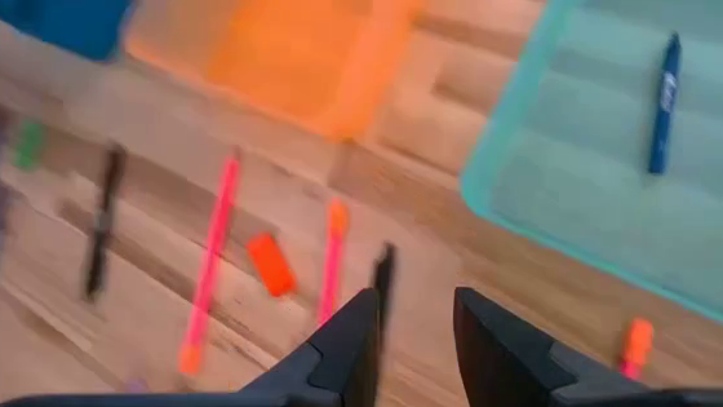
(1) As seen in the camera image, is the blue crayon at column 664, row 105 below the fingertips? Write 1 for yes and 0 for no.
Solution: 0.
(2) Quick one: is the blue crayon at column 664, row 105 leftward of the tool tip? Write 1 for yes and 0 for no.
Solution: 0
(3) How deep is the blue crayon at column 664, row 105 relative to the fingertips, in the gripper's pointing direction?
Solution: 16.9 cm.
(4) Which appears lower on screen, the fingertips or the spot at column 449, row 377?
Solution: The spot at column 449, row 377.
